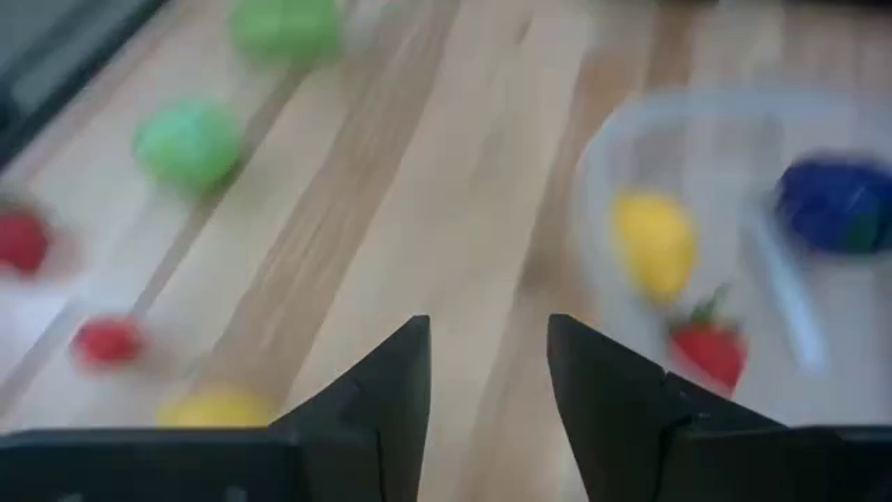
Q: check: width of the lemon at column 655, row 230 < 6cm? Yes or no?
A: Yes
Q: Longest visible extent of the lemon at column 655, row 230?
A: 5.3cm
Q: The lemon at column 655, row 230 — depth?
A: 19.9cm
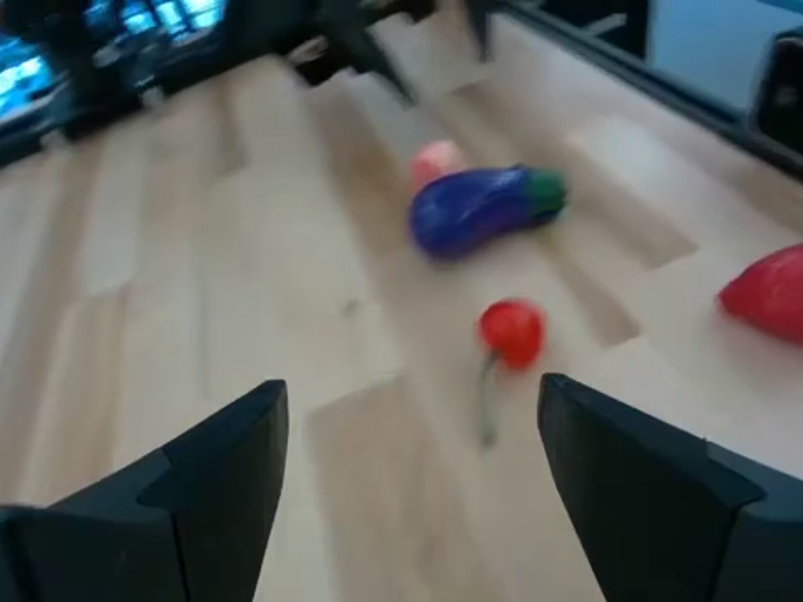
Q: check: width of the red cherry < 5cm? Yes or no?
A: Yes
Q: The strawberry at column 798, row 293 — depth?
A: 17.4cm
